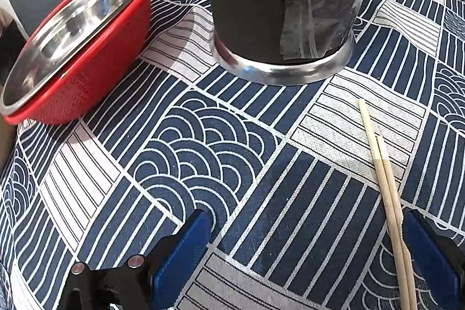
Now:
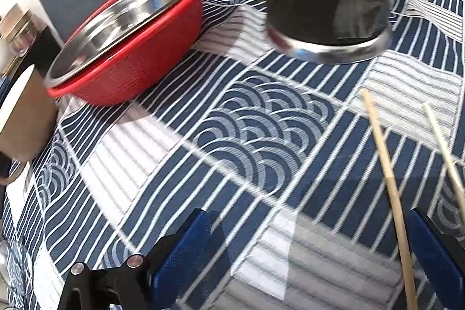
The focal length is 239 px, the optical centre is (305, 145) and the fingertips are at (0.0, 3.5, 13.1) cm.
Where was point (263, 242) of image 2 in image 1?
[200, 285]
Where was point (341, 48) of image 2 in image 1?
[290, 68]
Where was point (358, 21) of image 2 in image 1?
[309, 40]
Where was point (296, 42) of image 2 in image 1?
[240, 59]
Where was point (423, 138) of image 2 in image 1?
[371, 179]
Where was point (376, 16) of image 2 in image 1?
[331, 35]
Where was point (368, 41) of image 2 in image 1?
[323, 59]
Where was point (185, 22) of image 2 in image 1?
[132, 30]
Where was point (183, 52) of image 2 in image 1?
[129, 63]
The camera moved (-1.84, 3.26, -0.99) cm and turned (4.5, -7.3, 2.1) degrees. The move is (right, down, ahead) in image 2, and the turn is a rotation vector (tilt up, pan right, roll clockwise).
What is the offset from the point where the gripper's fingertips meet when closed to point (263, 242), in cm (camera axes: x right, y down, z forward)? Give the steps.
Same point in image 1: (200, 285)
Lens distortion: too large to triangulate
Estimated depth ≈ 10.9 cm
Right of the camera ≈ -2.0 cm
Down from the camera ≈ 4.8 cm
From the fingertips = (right, down, depth) - fingertips = (-2.0, 4.8, 10.9) - (0.0, 3.5, 13.1) = (-2.0, 1.3, -2.2) cm
Between the fingers? maybe
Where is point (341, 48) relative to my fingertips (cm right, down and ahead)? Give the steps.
Same point in image 1: (290, 68)
Lens distortion: too large to triangulate
Estimated depth ≈ 16.4 cm
Right of the camera ≈ 2.6 cm
Down from the camera ≈ -7.1 cm
From the fingertips = (right, down, depth) - fingertips = (2.6, -7.1, 16.4) - (0.0, 3.5, 13.1) = (2.6, -10.6, 3.3) cm
Between the fingers? no
